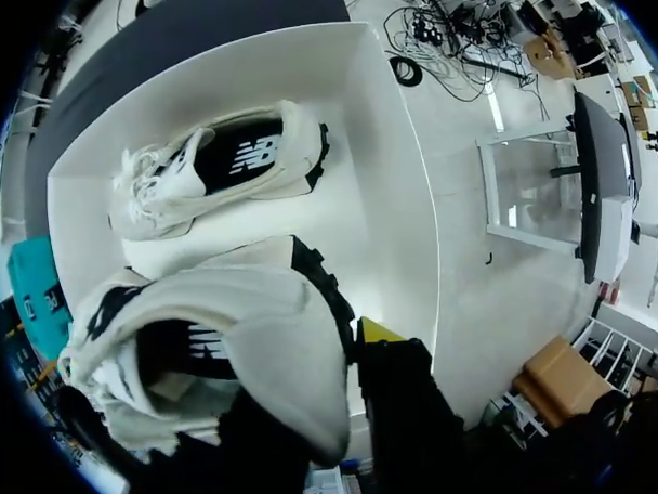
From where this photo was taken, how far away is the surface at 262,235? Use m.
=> About 0.261 m
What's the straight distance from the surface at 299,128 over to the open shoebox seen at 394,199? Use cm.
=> About 9.2 cm
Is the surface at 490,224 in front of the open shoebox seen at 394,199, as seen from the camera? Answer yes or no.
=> No
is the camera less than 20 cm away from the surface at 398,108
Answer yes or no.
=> Yes
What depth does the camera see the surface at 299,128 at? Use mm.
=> About 135 mm
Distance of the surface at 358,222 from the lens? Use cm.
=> About 26.5 cm
